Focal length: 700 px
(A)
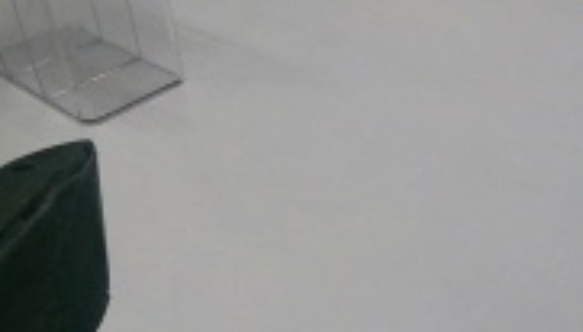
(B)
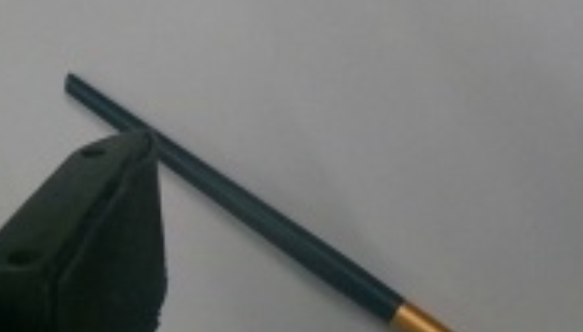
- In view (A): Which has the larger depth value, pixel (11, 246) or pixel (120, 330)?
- pixel (120, 330)
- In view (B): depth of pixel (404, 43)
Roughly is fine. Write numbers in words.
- twenty centimetres
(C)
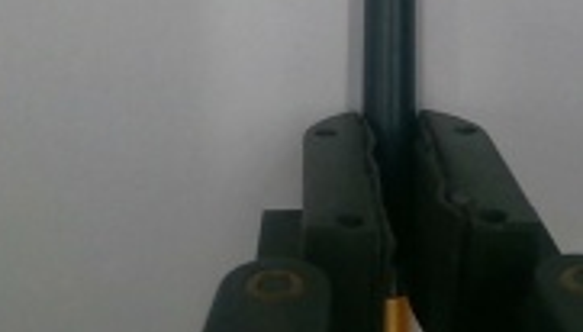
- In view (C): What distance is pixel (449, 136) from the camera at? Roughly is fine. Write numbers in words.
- nine centimetres
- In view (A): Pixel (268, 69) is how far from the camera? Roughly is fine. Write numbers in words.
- thirty-seven centimetres
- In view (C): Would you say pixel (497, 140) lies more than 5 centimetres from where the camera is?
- yep
